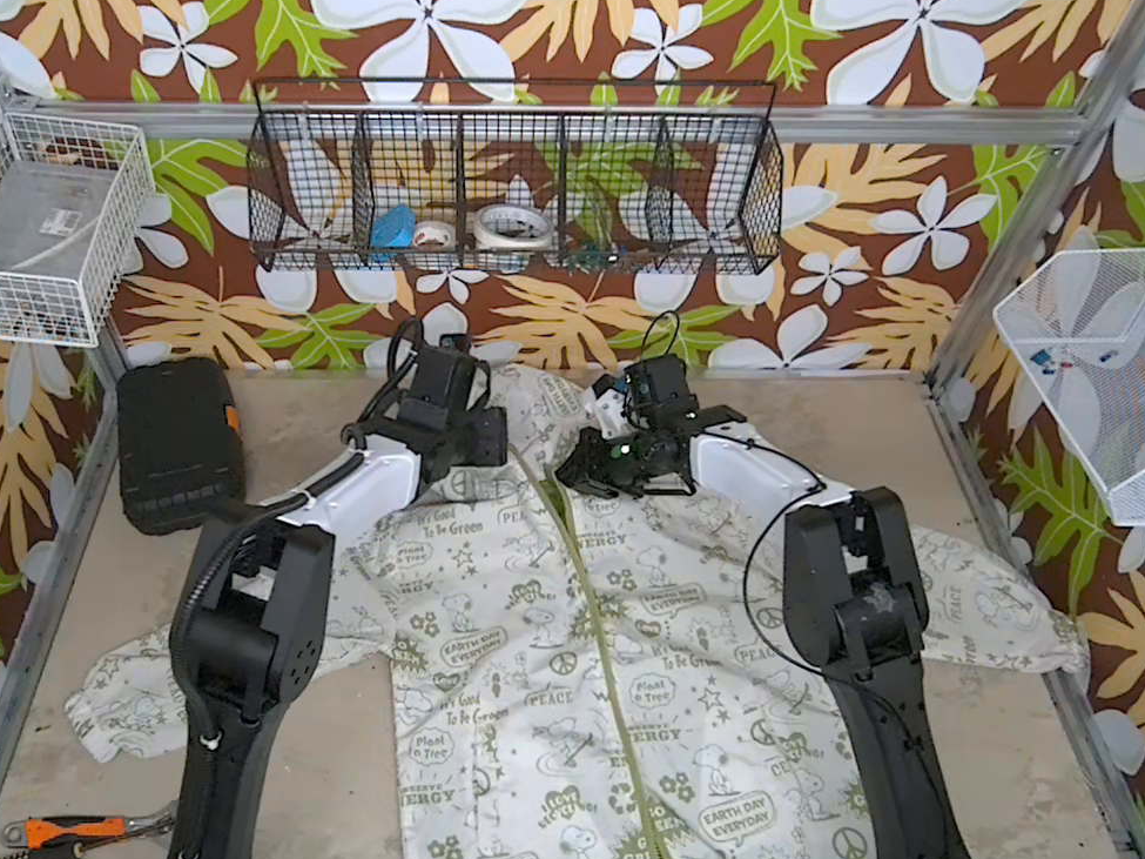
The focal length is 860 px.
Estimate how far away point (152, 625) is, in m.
0.98
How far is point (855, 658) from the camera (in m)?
0.66
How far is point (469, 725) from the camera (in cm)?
90.3
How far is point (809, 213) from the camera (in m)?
1.07
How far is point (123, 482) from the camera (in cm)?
103.1
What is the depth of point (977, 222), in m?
1.08
